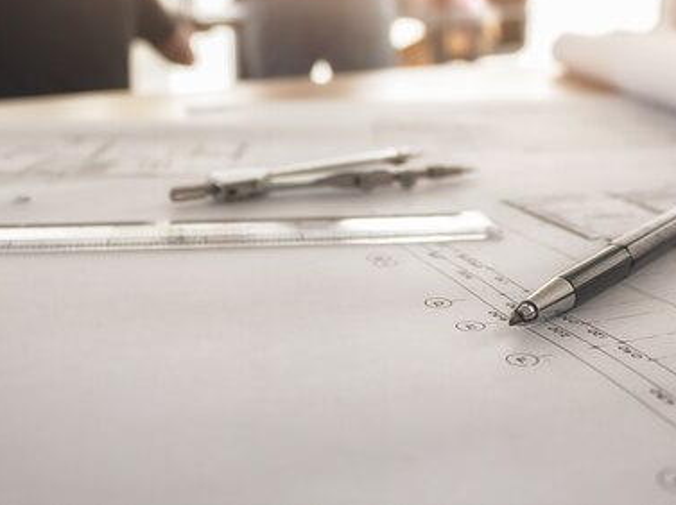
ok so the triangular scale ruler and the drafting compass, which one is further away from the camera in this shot The drafting compass.
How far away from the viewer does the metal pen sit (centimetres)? Around 58.9 centimetres.
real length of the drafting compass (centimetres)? Around 17.6 centimetres.
